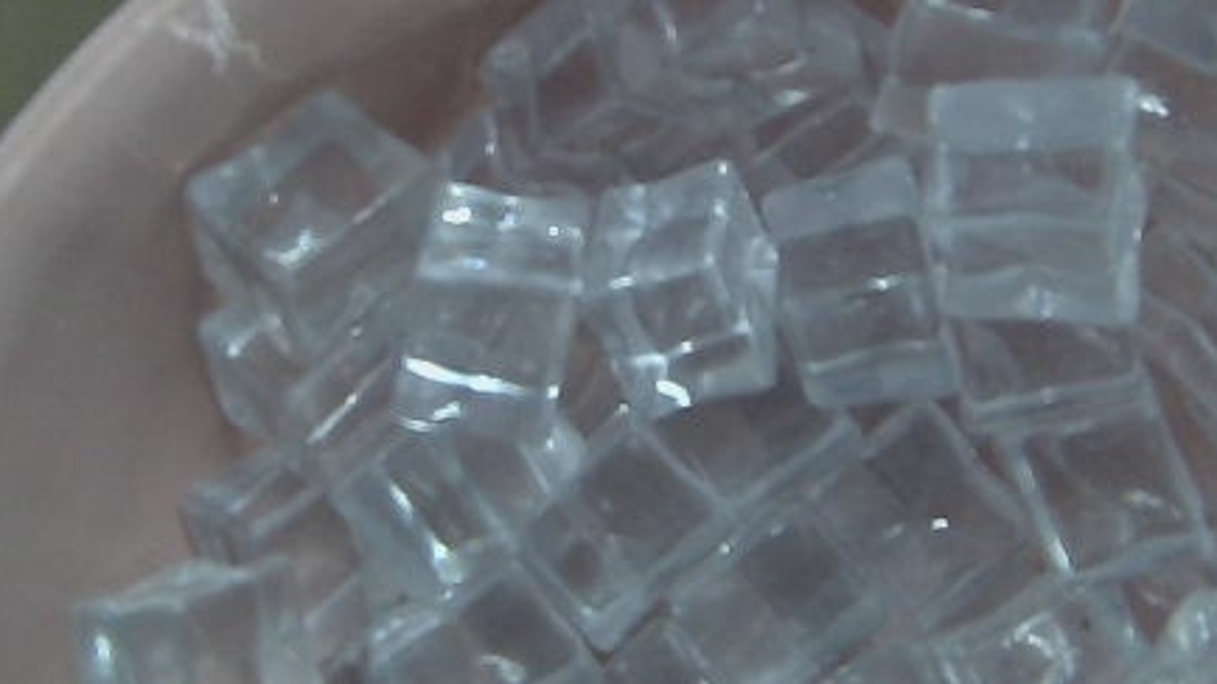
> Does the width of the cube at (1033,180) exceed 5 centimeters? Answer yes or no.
no
